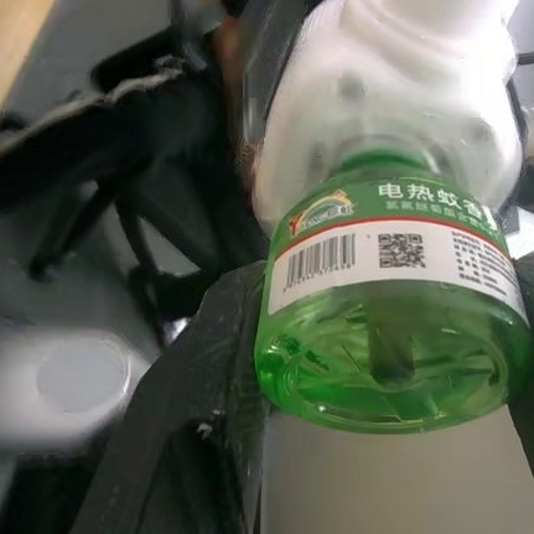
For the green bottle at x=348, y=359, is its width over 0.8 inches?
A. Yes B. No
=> A. Yes
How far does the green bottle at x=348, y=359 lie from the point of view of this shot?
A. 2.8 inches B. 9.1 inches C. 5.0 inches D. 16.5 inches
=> A. 2.8 inches
